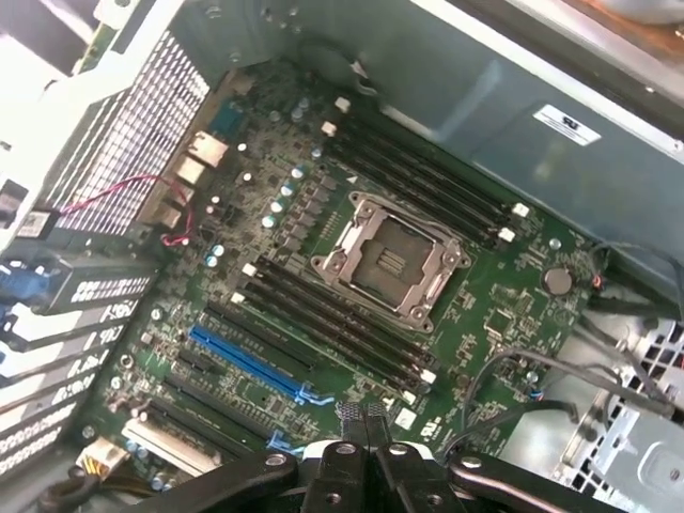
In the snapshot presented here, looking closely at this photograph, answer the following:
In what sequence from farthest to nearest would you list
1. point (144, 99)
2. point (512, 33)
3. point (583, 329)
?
point (583, 329)
point (144, 99)
point (512, 33)

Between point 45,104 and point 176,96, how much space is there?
0.092 meters

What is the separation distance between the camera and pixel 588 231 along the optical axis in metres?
0.310

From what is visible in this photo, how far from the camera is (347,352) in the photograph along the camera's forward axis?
1.024 ft

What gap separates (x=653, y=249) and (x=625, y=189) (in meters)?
0.078

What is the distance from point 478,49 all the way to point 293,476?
0.187 meters

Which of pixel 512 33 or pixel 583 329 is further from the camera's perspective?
pixel 583 329

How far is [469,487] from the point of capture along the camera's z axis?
0.289ft

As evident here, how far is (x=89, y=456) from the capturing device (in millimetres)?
287

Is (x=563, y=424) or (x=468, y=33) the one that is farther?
(x=563, y=424)

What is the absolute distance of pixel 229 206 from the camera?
0.302 m

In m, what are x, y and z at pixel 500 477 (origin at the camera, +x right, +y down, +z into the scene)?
(0.033, 0.045, 0.087)

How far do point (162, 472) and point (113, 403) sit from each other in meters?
0.064

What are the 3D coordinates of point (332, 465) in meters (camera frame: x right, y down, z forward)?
(-0.002, 0.045, 0.092)

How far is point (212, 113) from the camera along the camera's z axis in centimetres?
29.7

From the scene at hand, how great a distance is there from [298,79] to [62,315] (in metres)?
0.224

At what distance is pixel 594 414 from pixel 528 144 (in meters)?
0.227

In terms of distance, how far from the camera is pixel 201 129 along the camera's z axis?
295mm

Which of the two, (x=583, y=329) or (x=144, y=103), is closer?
(x=144, y=103)

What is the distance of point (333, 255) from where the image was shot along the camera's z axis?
31.1 centimetres

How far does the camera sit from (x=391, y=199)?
1.038 ft

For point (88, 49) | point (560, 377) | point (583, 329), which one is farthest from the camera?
point (583, 329)

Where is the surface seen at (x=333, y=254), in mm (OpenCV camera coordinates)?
(-5, -5, 311)
